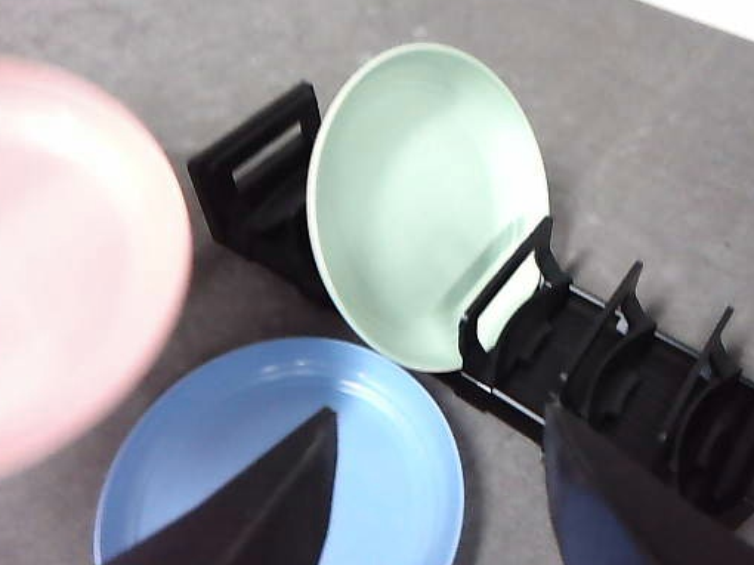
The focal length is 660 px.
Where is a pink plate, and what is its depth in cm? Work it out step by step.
Pixel: (74, 232)
Opposite edges: (73, 77), (73, 437)
Size in pixels = 437 - 77 = 360 px
Actual size ~ 17.7 cm
Depth = focal length * actual size / size in pixels = 660 * 17.7 / 360 = 32.5 cm
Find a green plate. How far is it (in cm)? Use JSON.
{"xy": [425, 190], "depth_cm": 43.4}
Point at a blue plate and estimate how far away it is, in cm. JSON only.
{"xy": [395, 522], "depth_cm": 37.7}
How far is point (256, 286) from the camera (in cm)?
48.8
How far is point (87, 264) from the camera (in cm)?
32.6
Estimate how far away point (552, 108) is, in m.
0.628
